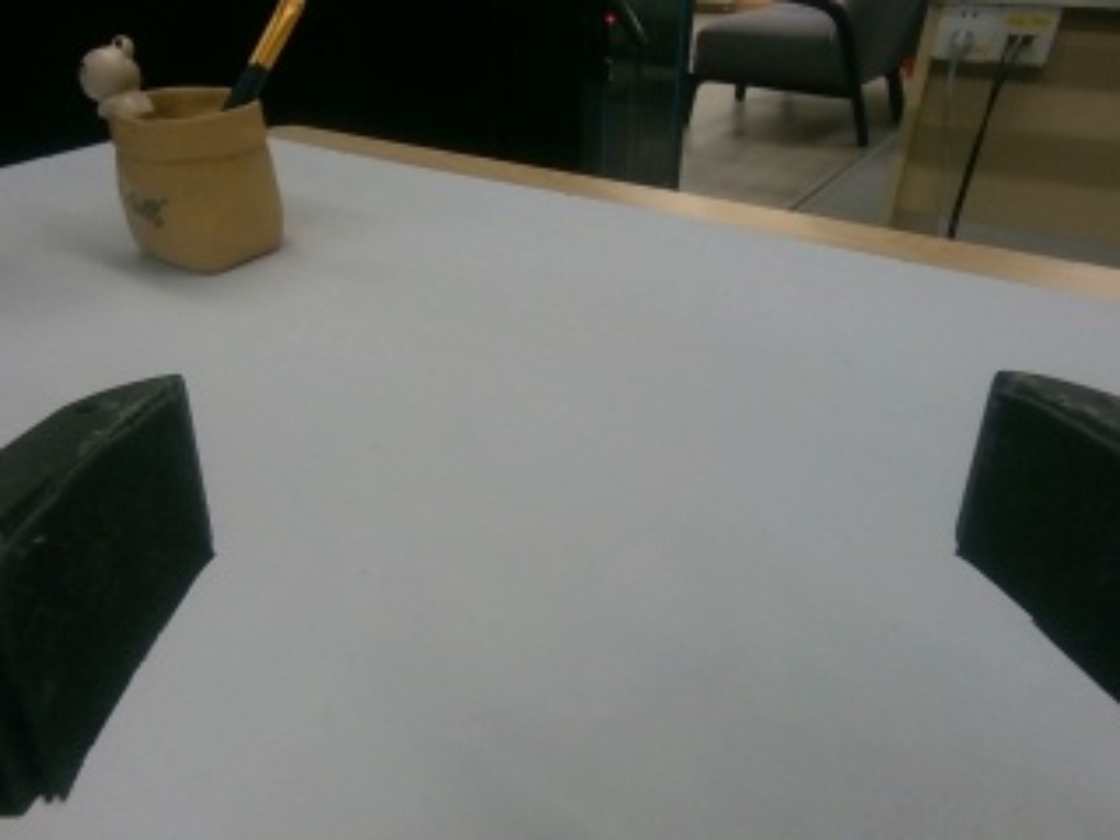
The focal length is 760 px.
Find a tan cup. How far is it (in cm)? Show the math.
Location: (197, 173)
Opposite edges: (120, 194), (271, 164)
Span in pixels = sqrt((271 - 120)**2 + (194 - 164)**2) = 154 px
True span ~ 7.7 cm
Distance from the camera = focal length * true span / span in pixels = 760 * 7.7 / 154 = 38.0 cm
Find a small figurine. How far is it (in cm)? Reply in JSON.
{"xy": [110, 68], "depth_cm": 35.8}
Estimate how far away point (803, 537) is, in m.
0.219
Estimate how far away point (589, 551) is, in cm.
21.8
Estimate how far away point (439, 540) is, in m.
0.223
